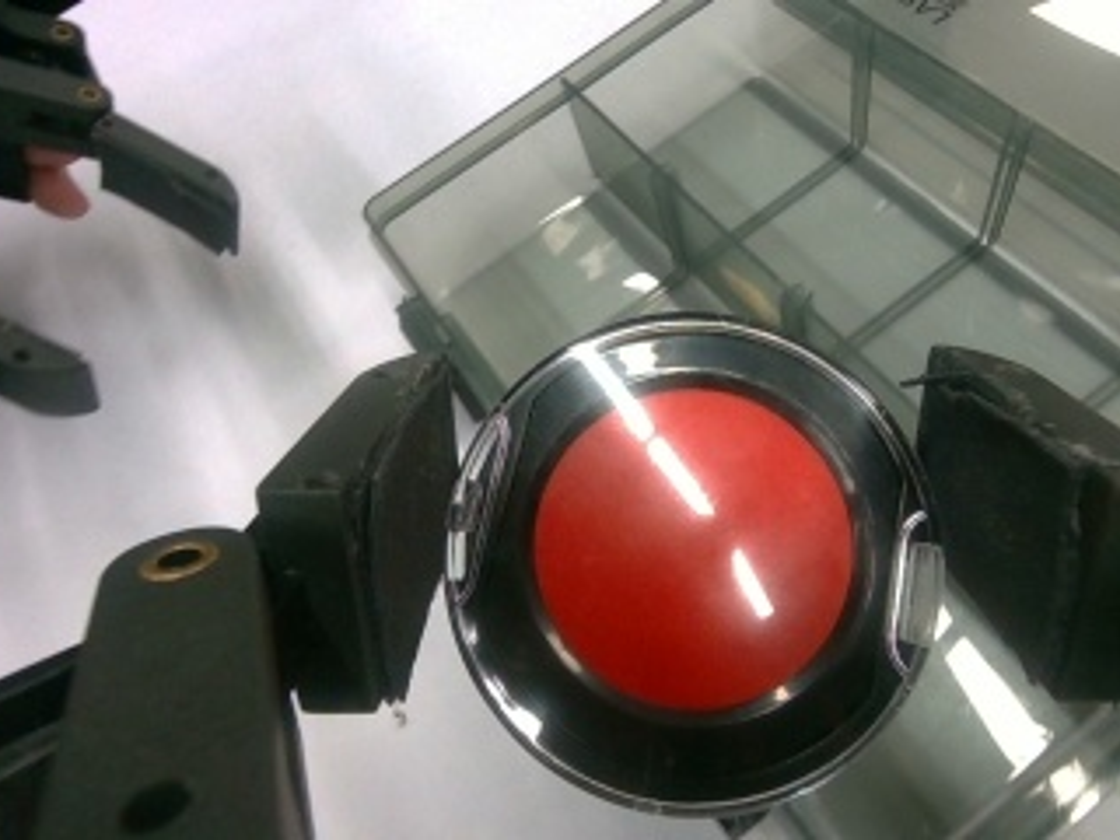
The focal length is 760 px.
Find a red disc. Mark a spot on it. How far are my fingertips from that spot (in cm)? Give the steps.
Where the fingertips would meet: pixel (692, 464), depth ≈ 11.2 cm
Red disc: pixel (691, 516), depth ≈ 8.5 cm
Forward = object depth - fingertip depth = 8.5 - 11.2 = -2.7 cm
Right of the fingertips ≈ -0.2 cm
Down from the fingertips ≈ 0.4 cm
Straight-line distance = √(forward² + right² + down²) = √((-2.7)² + (-0.2)² + 0.4²) = 2.7 cm
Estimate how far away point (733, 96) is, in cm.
24.1
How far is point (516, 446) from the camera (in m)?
0.09
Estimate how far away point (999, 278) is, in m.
0.19
